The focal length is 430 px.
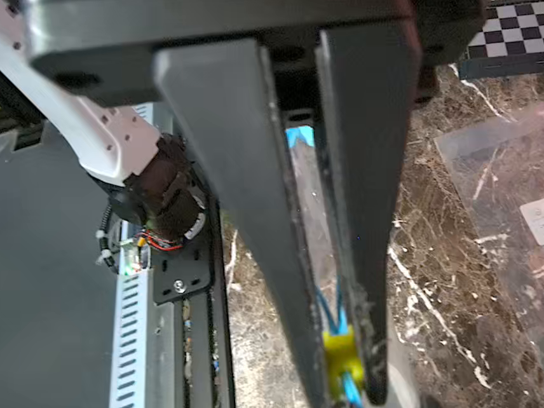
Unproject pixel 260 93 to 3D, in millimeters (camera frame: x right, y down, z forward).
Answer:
(-1, -19, 82)

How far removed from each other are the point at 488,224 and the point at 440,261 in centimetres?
7.4

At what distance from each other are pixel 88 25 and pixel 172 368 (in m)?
0.484

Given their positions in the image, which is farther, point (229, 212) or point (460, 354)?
point (460, 354)

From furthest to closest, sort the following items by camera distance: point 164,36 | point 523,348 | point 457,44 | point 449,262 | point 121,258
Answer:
point 121,258 → point 449,262 → point 523,348 → point 457,44 → point 164,36

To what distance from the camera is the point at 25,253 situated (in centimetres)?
67.9

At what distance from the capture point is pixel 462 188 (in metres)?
0.504

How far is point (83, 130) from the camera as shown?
1.514ft

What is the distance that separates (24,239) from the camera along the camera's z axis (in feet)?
2.277

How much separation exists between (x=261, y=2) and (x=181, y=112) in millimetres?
24

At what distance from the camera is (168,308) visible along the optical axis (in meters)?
0.561

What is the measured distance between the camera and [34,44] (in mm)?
83

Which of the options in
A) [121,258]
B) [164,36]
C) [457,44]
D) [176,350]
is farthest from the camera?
[121,258]

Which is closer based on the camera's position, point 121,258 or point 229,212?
point 229,212

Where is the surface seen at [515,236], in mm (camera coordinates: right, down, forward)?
(283, 38, 449)

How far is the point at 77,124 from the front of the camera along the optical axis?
456 millimetres

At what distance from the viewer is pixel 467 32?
0.097 metres

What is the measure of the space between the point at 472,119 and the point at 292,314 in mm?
552

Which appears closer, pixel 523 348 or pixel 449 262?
pixel 523 348

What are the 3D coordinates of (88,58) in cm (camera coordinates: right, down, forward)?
(-3.1, -2.4, 8.5)

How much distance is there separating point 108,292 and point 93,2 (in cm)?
55.7

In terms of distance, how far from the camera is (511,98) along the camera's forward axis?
1.786 ft
